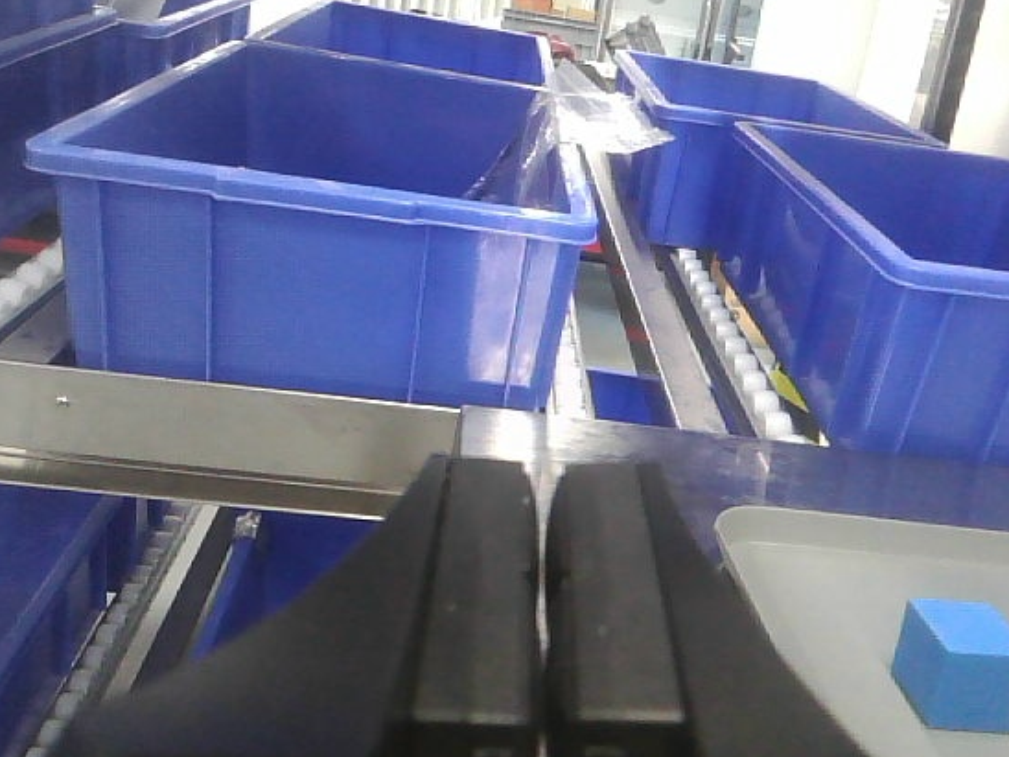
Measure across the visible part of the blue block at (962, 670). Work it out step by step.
Actual size ≈ 4.8 cm
Endpoints: (957, 728), (968, 603)
Size in the image = √((968 - 957)² + (728 - 603)²) = 125 px
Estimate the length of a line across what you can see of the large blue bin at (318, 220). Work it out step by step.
Actual size ≈ 32.4 cm
Endpoints: (60, 193), (578, 248)
Size in the image = √((578 - 60)² + (248 - 193)²) = 521 px
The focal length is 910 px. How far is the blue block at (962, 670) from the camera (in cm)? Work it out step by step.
Distance = focal length × actual size / size in the image = 910 × 4.8 / 125 = 34.9 cm
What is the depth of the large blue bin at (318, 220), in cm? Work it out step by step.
Distance = focal length × actual size / size in the image = 910 × 32.4 / 521 = 56.6 cm
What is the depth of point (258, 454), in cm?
63.8
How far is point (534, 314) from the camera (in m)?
0.617
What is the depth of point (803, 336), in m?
0.782
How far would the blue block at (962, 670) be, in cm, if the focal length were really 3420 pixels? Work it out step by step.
Distance = focal length × actual size / size in the image = 3420 × 4.8 / 125 = 131.3 cm
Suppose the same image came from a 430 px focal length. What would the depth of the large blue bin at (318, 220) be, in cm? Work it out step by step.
Distance = focal length × actual size / size in the image = 430 × 32.4 / 521 = 26.7 cm
